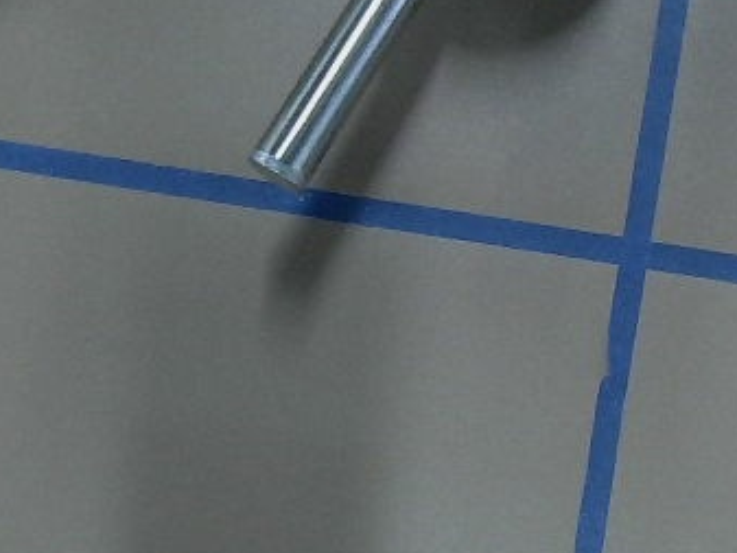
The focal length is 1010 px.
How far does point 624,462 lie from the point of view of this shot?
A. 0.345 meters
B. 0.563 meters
A
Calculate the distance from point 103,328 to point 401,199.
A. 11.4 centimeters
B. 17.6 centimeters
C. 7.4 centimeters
A
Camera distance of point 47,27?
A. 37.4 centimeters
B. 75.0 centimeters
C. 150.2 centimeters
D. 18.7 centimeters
A
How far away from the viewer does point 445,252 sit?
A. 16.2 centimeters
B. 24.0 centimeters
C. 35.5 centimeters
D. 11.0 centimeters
C
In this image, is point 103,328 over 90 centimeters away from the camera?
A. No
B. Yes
A
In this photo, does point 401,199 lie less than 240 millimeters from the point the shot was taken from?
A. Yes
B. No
B
